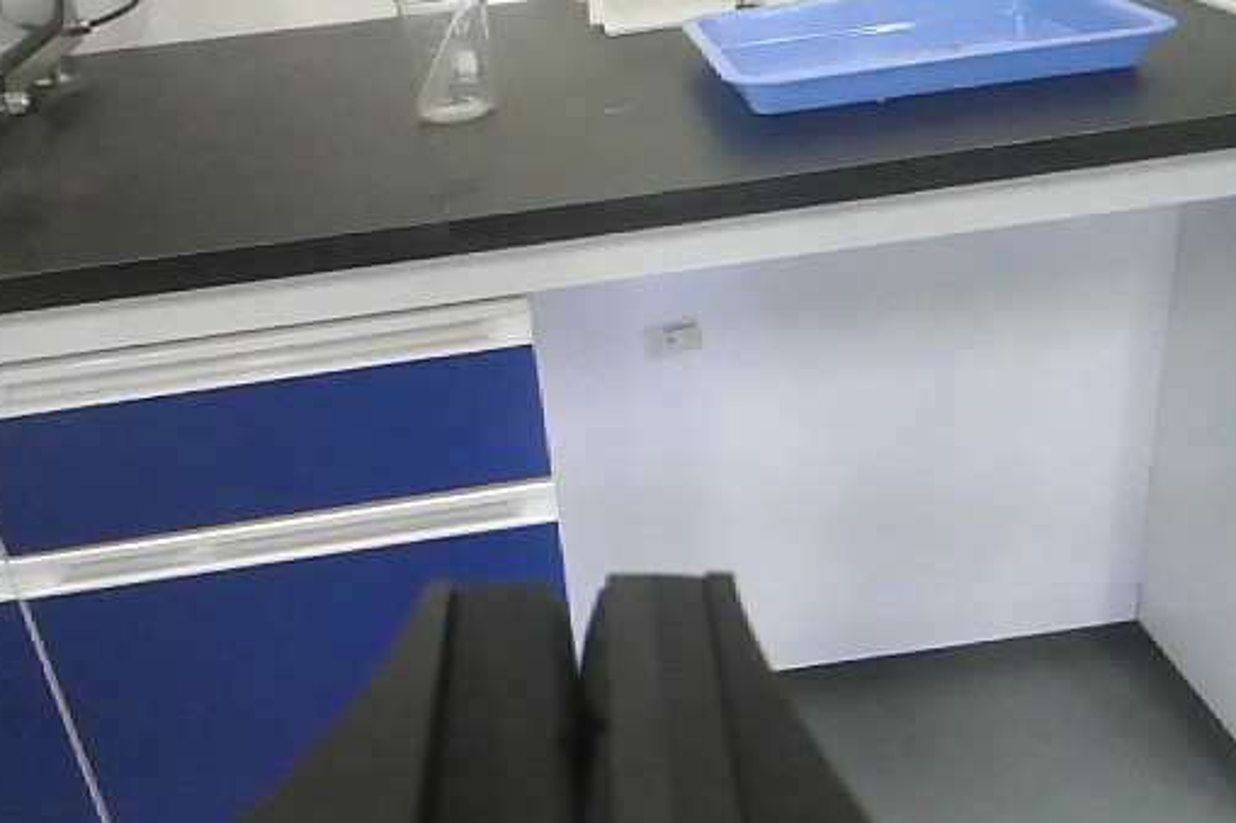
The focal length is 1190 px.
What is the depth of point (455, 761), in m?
0.090
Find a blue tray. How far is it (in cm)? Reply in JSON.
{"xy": [817, 42], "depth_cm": 104.8}
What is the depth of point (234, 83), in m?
1.148
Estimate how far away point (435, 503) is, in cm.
85.2
